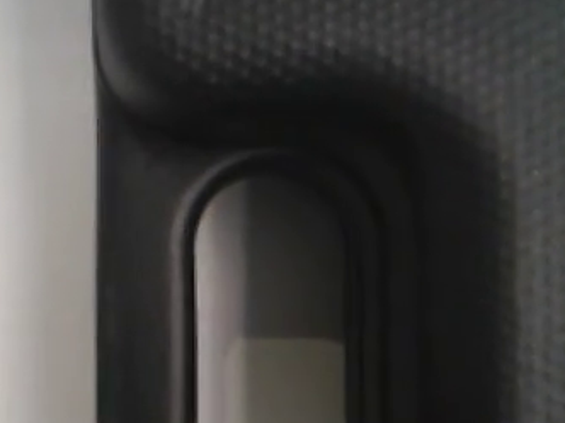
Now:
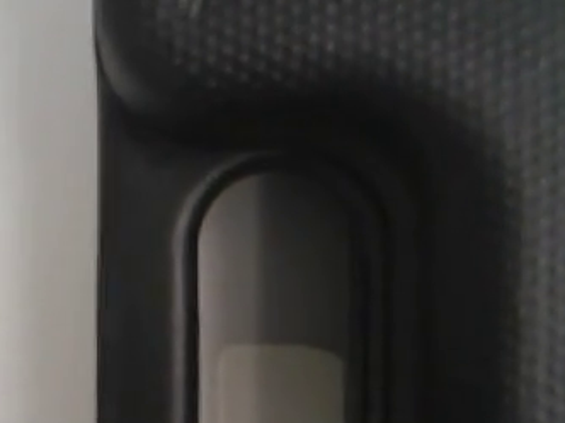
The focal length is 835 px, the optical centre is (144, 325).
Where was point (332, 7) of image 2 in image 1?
moved
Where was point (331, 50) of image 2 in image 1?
moved
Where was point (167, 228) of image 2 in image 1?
moved
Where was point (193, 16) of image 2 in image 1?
moved
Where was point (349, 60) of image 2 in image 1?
moved
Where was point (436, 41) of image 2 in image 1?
moved
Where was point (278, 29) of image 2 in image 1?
moved
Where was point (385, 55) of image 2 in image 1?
moved
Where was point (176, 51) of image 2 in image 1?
moved
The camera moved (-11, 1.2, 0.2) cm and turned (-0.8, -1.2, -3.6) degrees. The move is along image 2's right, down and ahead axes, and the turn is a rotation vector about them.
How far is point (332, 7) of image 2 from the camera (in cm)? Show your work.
Same point in image 1: it moved, so can't triangulate
Depth ≈ 9.8 cm
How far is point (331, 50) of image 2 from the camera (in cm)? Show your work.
Same point in image 1: it moved, so can't triangulate
Depth ≈ 9.9 cm
